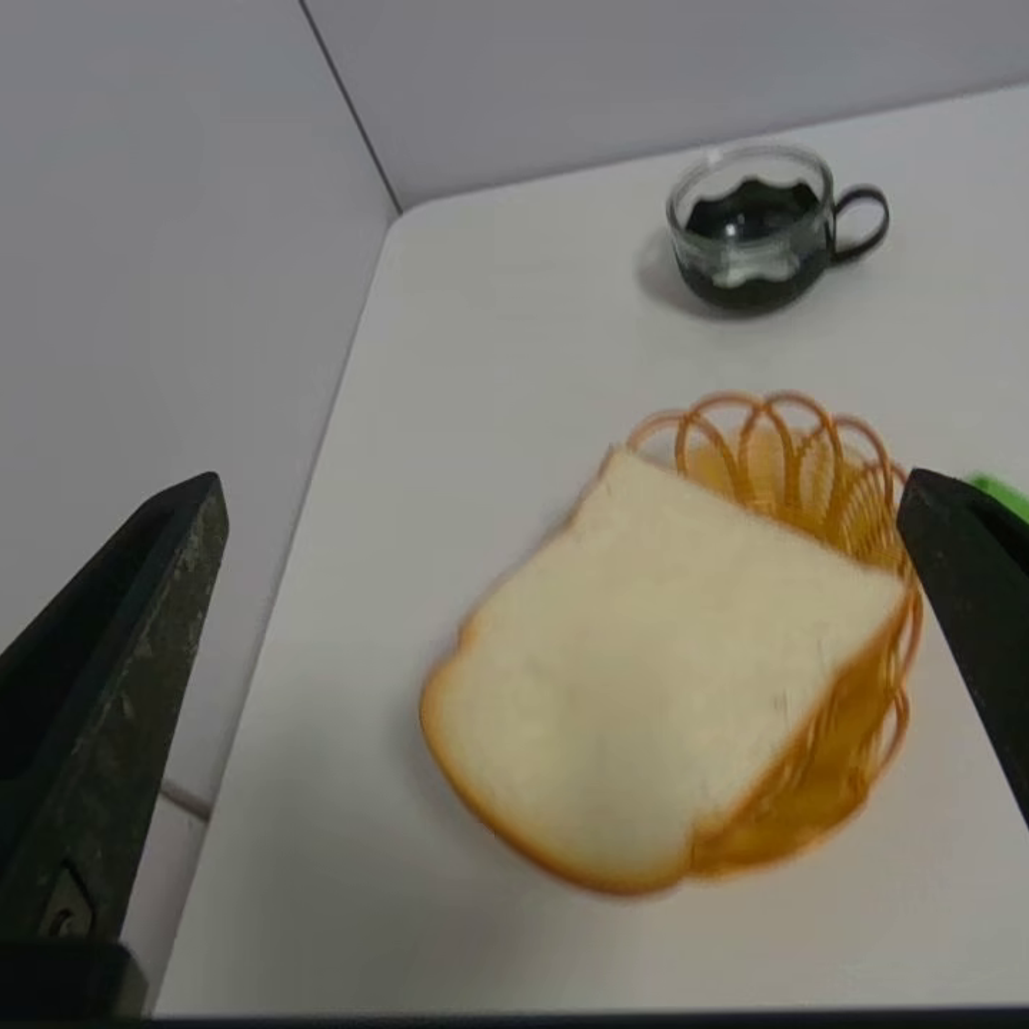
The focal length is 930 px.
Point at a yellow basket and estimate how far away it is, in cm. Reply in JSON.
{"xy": [783, 455], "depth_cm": 35.8}
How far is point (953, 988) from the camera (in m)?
0.266
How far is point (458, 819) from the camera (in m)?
0.347
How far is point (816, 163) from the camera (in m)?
0.425
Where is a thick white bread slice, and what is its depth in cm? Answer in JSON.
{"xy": [625, 691], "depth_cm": 27.3}
